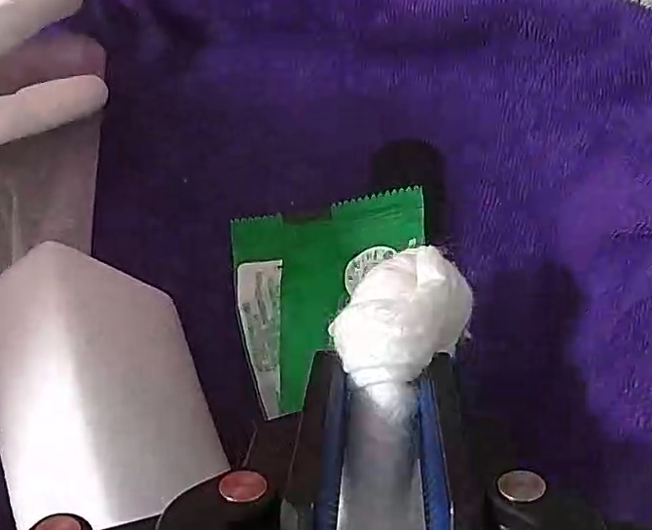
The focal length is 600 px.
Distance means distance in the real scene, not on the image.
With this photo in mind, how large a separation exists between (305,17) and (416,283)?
0.11 metres

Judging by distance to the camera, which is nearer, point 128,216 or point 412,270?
point 412,270

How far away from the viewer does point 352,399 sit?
11.0cm

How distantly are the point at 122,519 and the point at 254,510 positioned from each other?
3.6 centimetres

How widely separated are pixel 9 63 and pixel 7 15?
2.0cm

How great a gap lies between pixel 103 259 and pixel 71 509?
0.10 metres

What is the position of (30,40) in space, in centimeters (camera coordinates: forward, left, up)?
(18.6, 10.8, 7.7)

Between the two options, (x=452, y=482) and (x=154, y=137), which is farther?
(x=154, y=137)

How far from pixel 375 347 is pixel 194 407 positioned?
0.148ft

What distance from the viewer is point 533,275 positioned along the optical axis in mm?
139

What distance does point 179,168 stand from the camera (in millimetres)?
191

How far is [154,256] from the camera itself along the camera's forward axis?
179 mm

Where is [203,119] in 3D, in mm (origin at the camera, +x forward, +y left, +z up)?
(196, 42, 49)

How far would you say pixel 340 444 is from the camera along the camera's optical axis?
0.10 m

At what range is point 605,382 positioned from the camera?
11.3 cm

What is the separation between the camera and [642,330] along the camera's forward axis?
0.11m

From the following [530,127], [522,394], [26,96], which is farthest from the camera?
[26,96]

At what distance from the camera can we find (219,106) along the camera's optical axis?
0.644 ft

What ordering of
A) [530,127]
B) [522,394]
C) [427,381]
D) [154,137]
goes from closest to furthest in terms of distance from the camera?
[427,381]
[522,394]
[530,127]
[154,137]

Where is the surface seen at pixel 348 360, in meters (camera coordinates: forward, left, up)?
(0.114, -0.004, -0.018)

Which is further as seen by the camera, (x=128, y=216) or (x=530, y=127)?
(x=128, y=216)

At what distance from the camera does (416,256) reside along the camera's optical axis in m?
0.12

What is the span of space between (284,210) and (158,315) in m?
0.05
